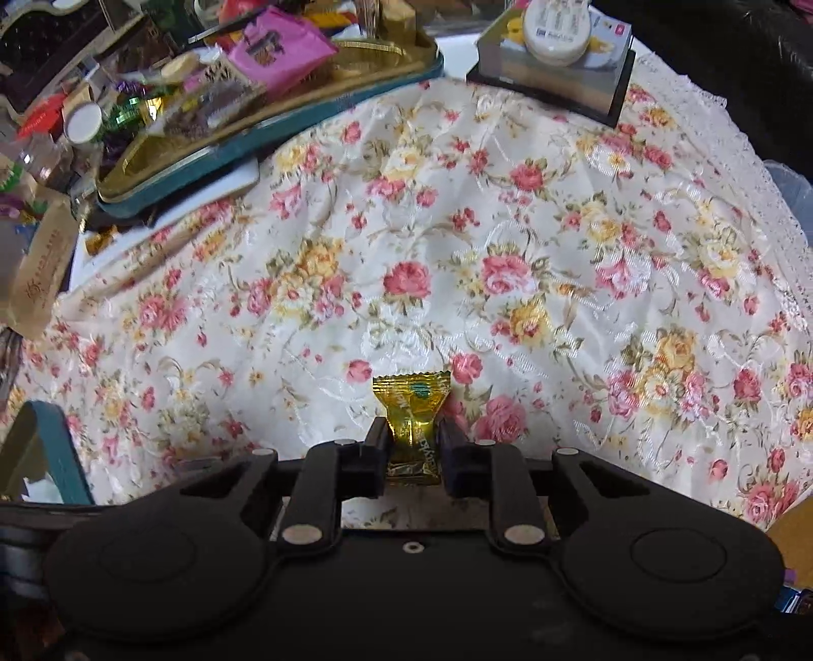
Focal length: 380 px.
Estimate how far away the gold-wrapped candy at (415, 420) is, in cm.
15.1
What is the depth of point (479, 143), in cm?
22.9
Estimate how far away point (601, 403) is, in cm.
18.1
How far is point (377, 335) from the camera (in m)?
0.21
